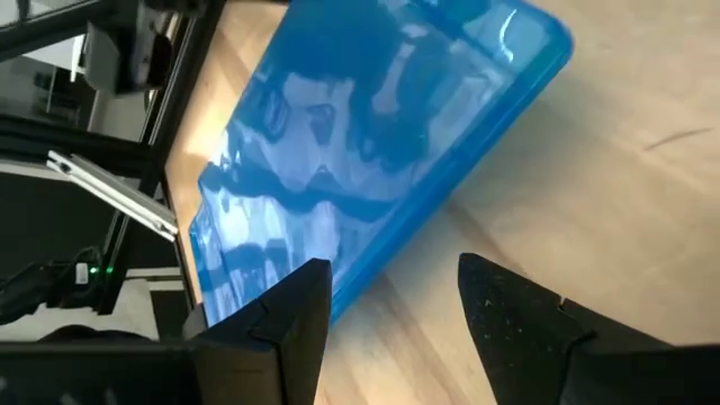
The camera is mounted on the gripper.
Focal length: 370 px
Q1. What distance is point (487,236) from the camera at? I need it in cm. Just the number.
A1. 13.5

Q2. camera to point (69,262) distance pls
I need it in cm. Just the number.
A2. 53.1

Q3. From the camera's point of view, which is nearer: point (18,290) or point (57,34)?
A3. point (57,34)

